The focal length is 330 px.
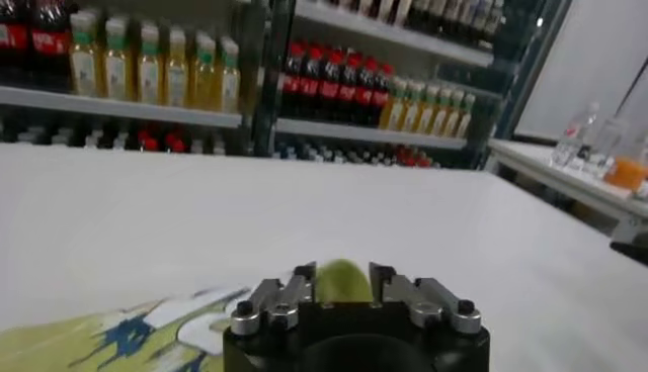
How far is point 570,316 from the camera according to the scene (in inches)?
15.50

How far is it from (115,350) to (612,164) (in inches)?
58.50

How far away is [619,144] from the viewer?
4.012 feet

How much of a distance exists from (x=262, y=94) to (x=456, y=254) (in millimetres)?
708

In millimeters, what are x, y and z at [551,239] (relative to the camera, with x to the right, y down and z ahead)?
(401, 89, 590)

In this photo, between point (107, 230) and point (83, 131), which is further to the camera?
point (83, 131)

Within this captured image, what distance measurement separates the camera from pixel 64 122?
1.036 m

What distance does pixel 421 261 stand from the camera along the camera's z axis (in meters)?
0.425

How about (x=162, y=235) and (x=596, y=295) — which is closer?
(x=162, y=235)

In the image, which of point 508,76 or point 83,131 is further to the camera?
point 508,76

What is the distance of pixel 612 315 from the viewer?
1.371 ft

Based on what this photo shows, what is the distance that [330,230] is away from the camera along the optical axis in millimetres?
438

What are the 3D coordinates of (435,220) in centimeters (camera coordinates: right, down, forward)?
(17.8, 5.2, 54.5)

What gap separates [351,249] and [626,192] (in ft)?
3.450

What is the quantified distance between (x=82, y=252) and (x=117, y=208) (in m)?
0.079

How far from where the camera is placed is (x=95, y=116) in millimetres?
1080

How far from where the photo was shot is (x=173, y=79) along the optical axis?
3.053ft
